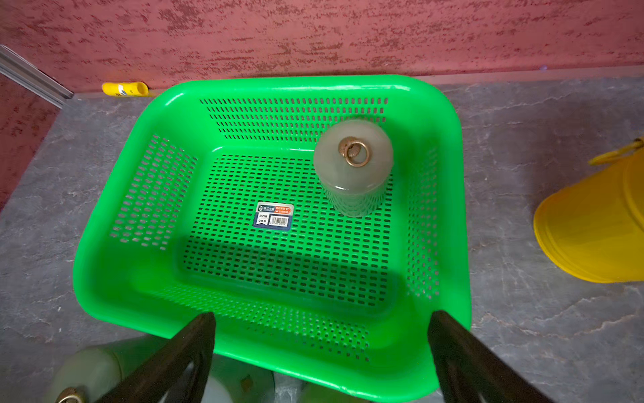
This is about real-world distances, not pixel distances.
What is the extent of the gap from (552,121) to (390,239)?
0.253m

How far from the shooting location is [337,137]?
0.227 metres

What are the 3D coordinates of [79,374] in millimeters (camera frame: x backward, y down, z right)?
(-202, 148, -212)

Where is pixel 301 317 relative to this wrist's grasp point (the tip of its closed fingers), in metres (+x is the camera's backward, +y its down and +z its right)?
(-0.142, 0.067, -0.018)

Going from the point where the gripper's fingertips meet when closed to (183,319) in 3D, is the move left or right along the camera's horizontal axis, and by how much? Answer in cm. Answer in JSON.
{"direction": "left", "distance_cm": 11.7}

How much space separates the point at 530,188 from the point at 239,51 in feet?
1.498

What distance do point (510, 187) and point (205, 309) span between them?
367mm

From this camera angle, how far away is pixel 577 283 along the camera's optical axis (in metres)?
0.231

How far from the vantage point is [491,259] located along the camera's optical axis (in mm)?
252

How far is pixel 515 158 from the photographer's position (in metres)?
0.283

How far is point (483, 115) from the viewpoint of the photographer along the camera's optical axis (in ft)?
1.015

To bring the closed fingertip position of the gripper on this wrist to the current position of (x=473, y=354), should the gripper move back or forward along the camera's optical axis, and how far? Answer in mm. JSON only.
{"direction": "back", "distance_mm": 26}

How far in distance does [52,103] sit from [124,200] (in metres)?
0.518

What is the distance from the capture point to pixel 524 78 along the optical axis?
0.329 meters

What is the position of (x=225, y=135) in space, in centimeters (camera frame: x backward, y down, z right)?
(-35.5, -9.0, -14.5)

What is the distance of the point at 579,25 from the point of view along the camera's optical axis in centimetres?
28.3

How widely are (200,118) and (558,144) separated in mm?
471

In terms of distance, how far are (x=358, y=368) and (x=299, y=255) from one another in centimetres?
14.4

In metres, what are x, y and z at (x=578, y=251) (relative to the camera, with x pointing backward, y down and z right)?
(-0.209, 0.047, 0.242)

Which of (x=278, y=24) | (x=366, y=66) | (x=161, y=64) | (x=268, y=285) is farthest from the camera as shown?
(x=161, y=64)

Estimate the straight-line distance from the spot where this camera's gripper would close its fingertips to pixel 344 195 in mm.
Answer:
137

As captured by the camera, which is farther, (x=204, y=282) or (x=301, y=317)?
(x=204, y=282)

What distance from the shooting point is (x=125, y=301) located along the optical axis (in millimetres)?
221

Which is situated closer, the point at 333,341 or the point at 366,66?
the point at 333,341

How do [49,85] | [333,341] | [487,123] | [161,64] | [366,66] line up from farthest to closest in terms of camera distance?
[49,85] → [161,64] → [366,66] → [487,123] → [333,341]

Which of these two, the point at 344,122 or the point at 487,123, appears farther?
the point at 487,123

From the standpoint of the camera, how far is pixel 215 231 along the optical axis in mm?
322
